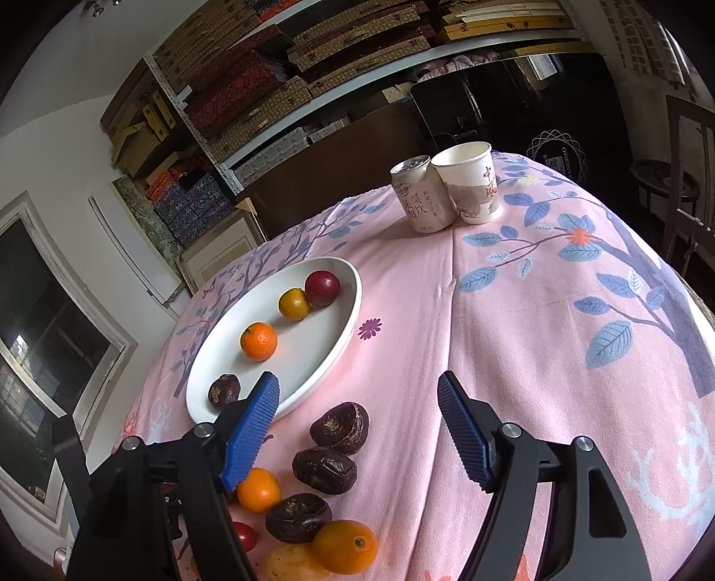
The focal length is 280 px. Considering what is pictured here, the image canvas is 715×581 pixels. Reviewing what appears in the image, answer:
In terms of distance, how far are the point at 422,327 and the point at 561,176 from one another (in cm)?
30.2

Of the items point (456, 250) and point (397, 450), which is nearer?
point (397, 450)

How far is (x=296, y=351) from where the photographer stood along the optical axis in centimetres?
28.6

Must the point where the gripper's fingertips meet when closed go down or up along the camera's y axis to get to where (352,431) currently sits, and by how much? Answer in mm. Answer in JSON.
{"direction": "down", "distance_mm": 49}

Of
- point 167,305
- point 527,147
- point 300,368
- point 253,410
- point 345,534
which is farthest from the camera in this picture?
point 167,305

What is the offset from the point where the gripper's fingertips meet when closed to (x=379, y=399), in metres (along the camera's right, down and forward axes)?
(0.014, 0.037, 0.076)

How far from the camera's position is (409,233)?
0.361 meters

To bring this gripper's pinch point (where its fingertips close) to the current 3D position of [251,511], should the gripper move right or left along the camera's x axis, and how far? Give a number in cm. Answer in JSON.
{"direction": "left", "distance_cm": 8.3}

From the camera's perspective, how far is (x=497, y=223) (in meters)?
0.274

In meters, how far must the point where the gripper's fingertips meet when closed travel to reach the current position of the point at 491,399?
0.092

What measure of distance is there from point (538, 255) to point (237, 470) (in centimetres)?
26.0

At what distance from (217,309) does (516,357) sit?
0.547 m

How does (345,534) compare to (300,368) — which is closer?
(345,534)

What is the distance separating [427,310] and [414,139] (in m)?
0.968

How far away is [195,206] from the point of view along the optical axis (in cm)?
129.5

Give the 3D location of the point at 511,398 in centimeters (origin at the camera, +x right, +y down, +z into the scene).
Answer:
(9.5, 5.9, 14.7)

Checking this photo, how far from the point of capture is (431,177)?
28.9 centimetres

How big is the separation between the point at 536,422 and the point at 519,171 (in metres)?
0.350

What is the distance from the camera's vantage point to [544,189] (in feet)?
0.858

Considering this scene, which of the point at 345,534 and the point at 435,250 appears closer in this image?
the point at 345,534

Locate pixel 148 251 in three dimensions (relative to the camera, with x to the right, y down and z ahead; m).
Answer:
(-1.236, -0.310, 1.242)

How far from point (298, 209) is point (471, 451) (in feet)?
4.118

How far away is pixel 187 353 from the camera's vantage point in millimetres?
454

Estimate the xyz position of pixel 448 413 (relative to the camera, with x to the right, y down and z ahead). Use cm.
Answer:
(3.5, 4.2, 9.7)

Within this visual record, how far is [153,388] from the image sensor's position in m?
0.418

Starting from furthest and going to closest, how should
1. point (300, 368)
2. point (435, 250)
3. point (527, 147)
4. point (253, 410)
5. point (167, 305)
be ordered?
point (167, 305) → point (527, 147) → point (435, 250) → point (300, 368) → point (253, 410)

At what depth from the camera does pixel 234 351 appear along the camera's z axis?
0.351 m
